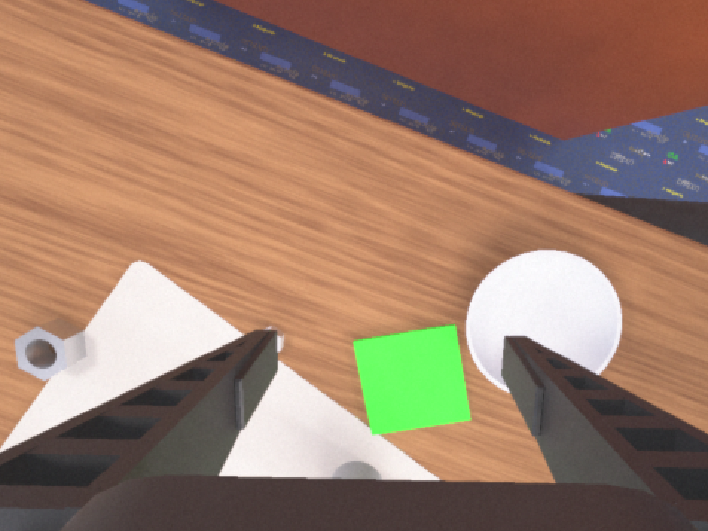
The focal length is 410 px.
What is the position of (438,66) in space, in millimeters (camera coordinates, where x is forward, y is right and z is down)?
(833, 183, -427)

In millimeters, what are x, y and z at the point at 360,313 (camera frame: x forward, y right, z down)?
(334, 7, 38)

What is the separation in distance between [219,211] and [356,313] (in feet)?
0.440

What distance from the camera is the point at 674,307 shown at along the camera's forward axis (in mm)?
303

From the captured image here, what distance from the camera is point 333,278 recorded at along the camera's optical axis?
1.084ft

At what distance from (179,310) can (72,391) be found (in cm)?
12.0

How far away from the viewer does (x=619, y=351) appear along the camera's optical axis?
0.315 m

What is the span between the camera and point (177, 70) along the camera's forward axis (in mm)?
311

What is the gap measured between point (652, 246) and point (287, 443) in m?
0.338

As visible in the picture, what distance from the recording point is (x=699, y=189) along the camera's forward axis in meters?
0.998

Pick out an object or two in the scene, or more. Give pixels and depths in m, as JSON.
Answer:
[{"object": "nut", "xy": [40, 353], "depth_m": 0.361}, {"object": "tile", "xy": [412, 380], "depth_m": 0.335}, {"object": "bowl", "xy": [545, 311], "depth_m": 0.312}]

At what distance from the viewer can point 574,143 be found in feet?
3.324

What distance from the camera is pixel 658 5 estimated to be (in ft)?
1.192

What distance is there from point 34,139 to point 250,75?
175 millimetres

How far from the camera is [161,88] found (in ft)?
1.034
